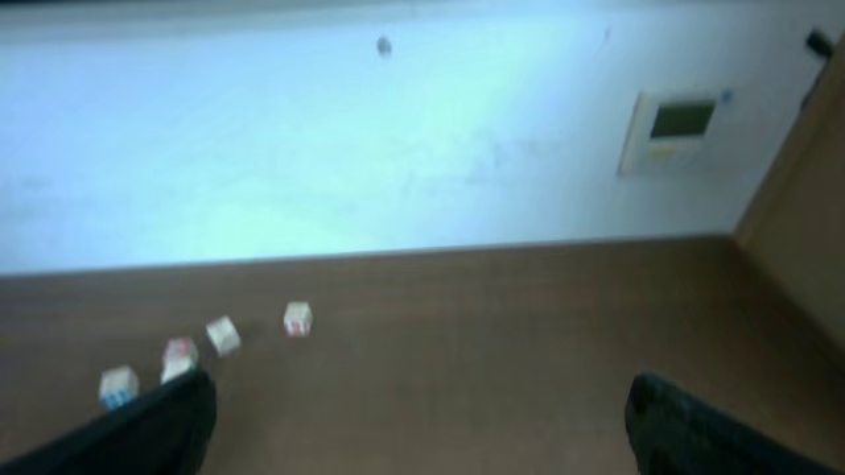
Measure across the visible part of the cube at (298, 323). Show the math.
Physical span ≈ 4.8 cm
Opposite edges: (298, 302), (298, 337)
Apparent span = 337 − 302 = 35 px
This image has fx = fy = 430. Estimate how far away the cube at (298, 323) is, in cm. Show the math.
Depth = focal length × physical span / apparent span = 430 × 4.8 / 35 = 59.0 cm
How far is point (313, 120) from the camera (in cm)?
58.5
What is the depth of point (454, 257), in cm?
72.0
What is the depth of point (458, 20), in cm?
51.3
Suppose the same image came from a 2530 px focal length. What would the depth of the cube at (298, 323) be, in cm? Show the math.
Depth = focal length × physical span / apparent span = 2530 × 4.8 / 35 = 347.0 cm
